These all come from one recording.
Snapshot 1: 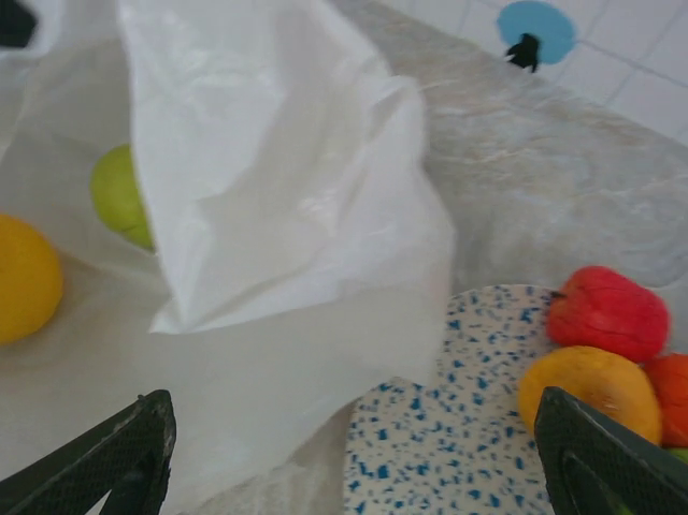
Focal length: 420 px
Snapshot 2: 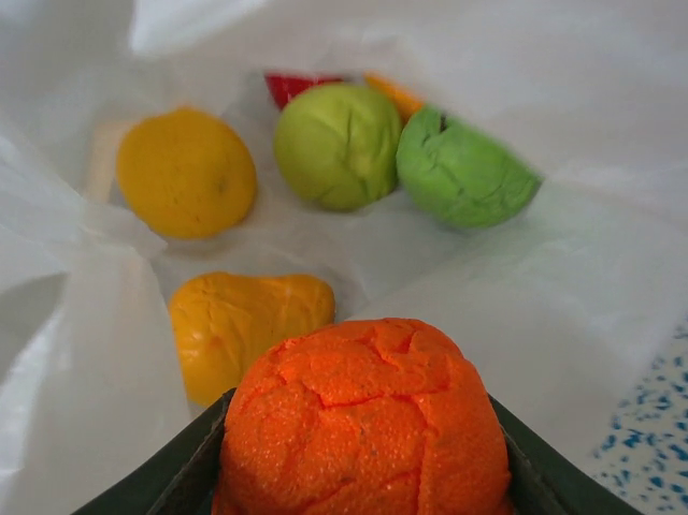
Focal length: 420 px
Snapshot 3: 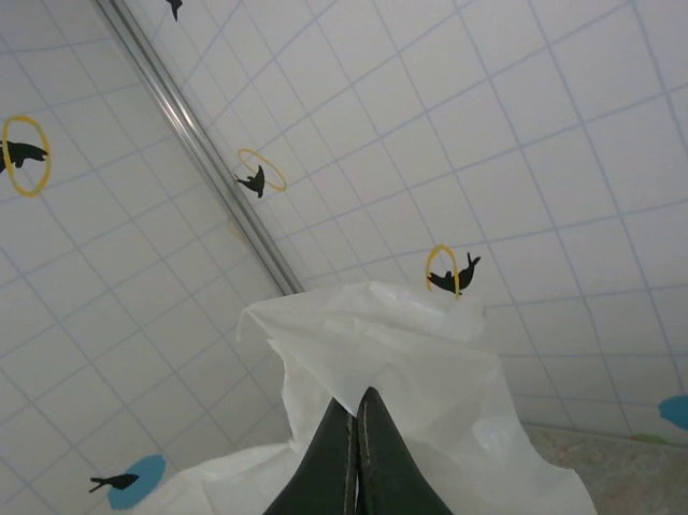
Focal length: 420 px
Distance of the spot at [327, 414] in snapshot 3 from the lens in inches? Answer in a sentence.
As far as I can tell, the spot at [327, 414] in snapshot 3 is 3.1 inches from the camera.
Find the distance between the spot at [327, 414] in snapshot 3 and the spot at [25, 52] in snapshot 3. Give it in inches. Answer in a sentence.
The vector from the spot at [327, 414] in snapshot 3 to the spot at [25, 52] in snapshot 3 has a length of 30.3 inches.
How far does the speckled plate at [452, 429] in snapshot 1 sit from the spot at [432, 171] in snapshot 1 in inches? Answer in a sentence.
Going straight from the spot at [432, 171] in snapshot 1 to the speckled plate at [452, 429] in snapshot 1 covers 8.5 inches.
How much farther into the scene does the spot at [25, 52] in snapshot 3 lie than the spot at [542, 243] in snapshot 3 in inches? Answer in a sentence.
The difference in camera distance, the spot at [25, 52] in snapshot 3 minus the spot at [542, 243] in snapshot 3, is 5.9 inches.
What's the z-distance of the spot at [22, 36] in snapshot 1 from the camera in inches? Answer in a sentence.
In camera coordinates, the spot at [22, 36] in snapshot 1 has a depth of 5.9 inches.
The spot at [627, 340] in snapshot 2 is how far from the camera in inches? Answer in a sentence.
The depth of the spot at [627, 340] in snapshot 2 is 7.2 inches.
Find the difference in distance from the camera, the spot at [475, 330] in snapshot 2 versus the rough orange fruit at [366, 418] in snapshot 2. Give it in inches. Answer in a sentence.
With the rough orange fruit at [366, 418] in snapshot 2 set to zero depth, the spot at [475, 330] in snapshot 2 sits at 5.6 inches.
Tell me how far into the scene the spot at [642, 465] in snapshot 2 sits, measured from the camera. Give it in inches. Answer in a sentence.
The spot at [642, 465] in snapshot 2 lies at roughly 6.4 inches from the camera.
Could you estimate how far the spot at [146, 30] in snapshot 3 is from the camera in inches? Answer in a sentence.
The distance between the lens and the spot at [146, 30] in snapshot 3 is 26.8 inches.
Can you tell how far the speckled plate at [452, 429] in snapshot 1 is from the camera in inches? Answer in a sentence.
The speckled plate at [452, 429] in snapshot 1 is at a depth of 9.9 inches.
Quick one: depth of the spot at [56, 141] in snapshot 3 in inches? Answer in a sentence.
The distance between the camera and the spot at [56, 141] in snapshot 3 comes out to 24.0 inches.
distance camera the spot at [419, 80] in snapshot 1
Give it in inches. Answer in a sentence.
The estimated depth of the spot at [419, 80] in snapshot 1 from the camera is 17.3 inches.
